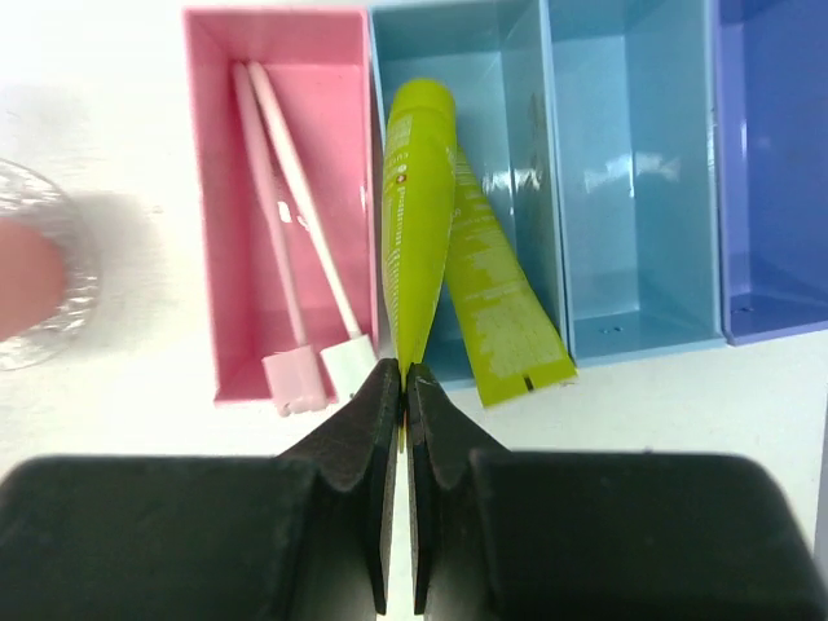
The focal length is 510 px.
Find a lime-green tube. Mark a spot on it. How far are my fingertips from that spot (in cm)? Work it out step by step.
Where the fingertips would meet: at (401, 373), depth ≈ 14.9 cm
Lime-green tube: at (421, 136), depth ≈ 19.4 cm
Ahead = object depth − fingertip depth = 19.4 − 14.9 = 4.5 cm
Right of the fingertips ≈ 0.7 cm
Down from the fingertips ≈ -8.4 cm
Total distance = √(ahead² + right² + down²) = √(4.5² + 0.7² + (-8.4)²) = 9.6 cm
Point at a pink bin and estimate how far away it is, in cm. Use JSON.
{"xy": [312, 51], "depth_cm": 24.9}
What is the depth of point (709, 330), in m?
0.243
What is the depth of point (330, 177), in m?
0.280
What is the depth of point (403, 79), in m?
0.272
